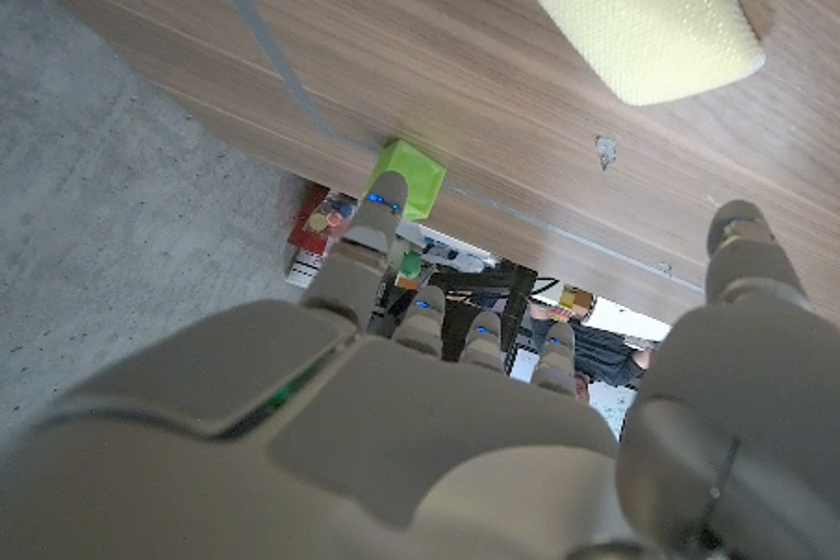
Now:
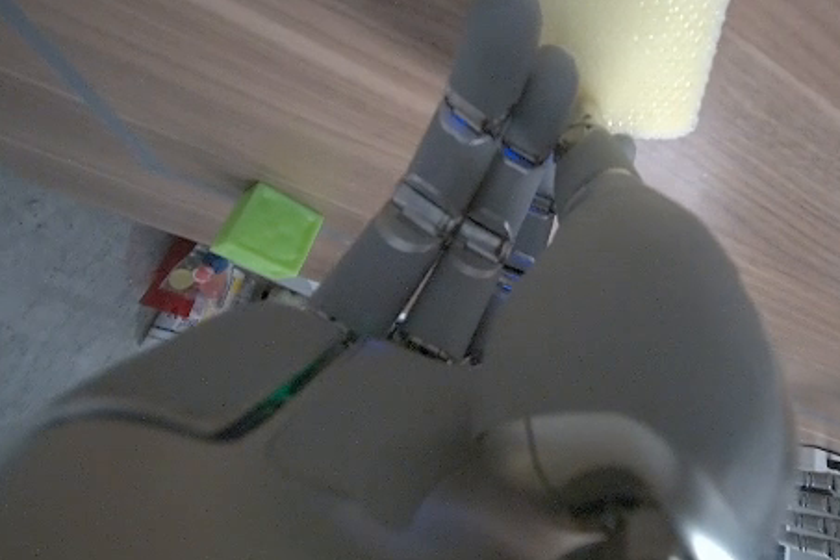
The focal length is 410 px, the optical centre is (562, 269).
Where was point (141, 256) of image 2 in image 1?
[287, 203]
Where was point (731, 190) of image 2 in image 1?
[817, 141]
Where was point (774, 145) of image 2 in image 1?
out of view
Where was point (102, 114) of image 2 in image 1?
[292, 86]
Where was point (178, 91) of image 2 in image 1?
[354, 68]
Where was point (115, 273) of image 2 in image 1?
[271, 216]
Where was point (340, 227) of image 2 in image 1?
[458, 177]
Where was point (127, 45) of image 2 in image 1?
[325, 34]
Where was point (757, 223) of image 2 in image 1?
out of view
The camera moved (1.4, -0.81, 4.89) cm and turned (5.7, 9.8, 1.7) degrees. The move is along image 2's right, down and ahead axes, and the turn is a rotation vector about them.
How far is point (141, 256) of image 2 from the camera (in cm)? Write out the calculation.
In image 1: (287, 203)
Lens distortion: small
Corrected for the turn = (287, 203) rotated by (-5.7, -9.8, -1.7) degrees = (173, 248)
Parallax in x = 173 - 141 = 32 px
Pixels from centre = 173 - 562 = -389 px
Depth = (focal length * move right - pixels from centre * move ahead) / parallax = (410 * 1.4 - (-389) * 4.89) / 32 = (574 - (-1902.21)) / 32 = 2476.21 / 32 = 77.4 cm
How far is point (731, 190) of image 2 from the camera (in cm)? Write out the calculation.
In image 1: (817, 141)
Lens distortion: small, but non-square pixels can throw off triangulation
Depth ≈ 20.1 cm
